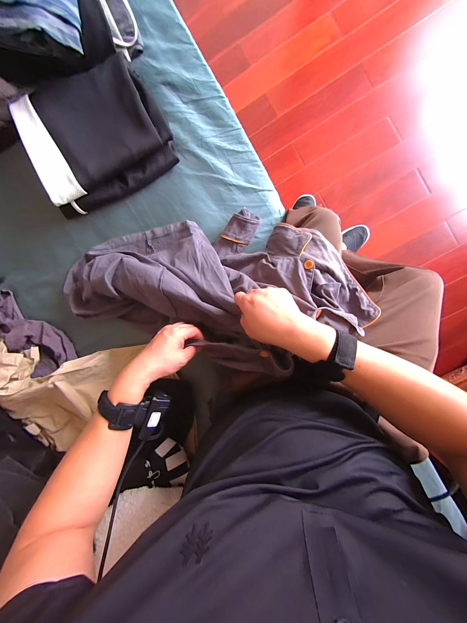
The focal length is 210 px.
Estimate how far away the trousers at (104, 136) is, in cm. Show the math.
Endpoints: (32, 165), (159, 108)
Actual size ≈ 29.0 cm
Size in the image = √((159 − 32)² + (165 − 108)²) = 139 px
Distance from the camera = focal length × actual size / size in the image = 210 × 29.0 / 139 = 43.8 cm
